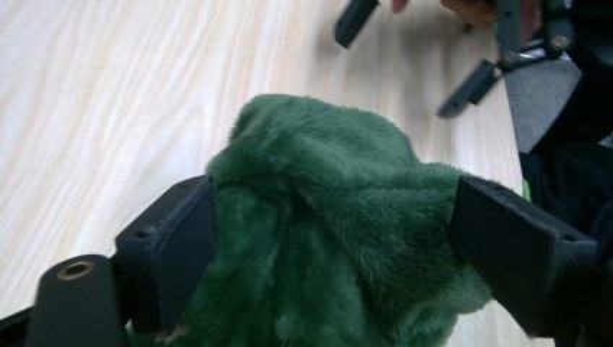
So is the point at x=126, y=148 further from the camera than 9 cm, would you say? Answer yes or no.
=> yes
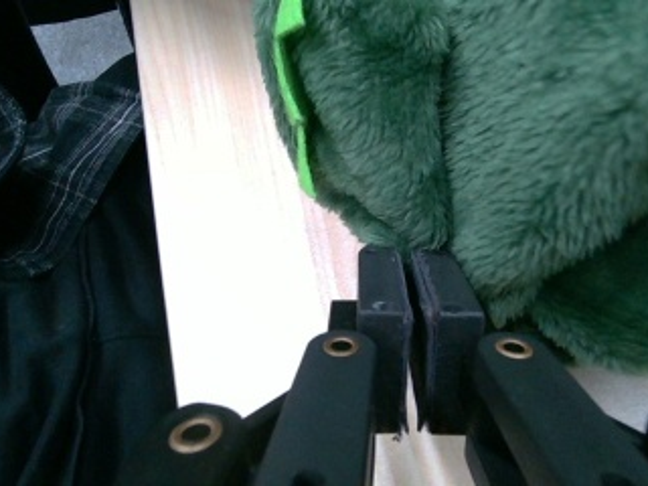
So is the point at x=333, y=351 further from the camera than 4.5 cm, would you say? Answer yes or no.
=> yes
